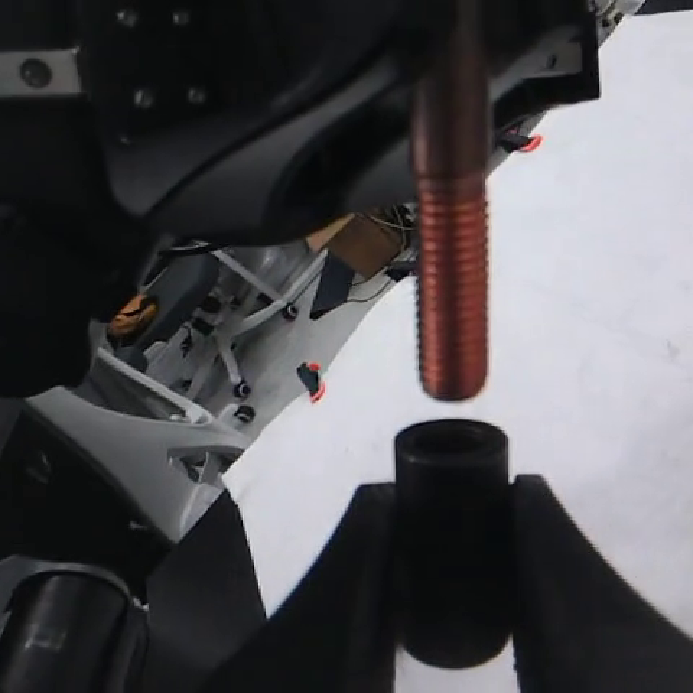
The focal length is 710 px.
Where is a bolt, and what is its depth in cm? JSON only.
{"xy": [452, 276], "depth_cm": 9.0}
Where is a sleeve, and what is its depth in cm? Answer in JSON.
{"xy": [452, 579], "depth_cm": 10.2}
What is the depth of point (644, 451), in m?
0.365
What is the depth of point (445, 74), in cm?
8.1
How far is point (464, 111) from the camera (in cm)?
8.3
